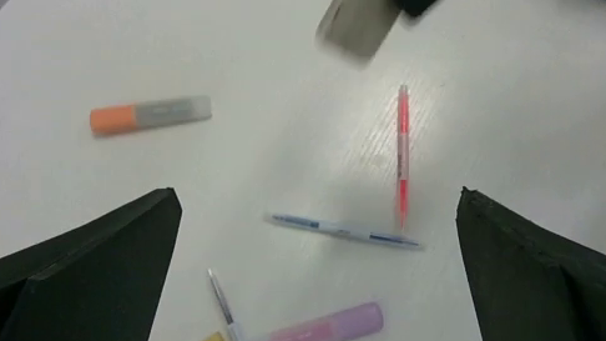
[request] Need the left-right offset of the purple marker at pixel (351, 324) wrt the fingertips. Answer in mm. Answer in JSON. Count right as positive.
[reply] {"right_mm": 21}
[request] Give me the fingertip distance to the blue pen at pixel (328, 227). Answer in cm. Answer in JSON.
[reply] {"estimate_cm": 31.7}
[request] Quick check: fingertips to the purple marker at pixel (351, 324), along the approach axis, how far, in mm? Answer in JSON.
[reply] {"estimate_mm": 71}
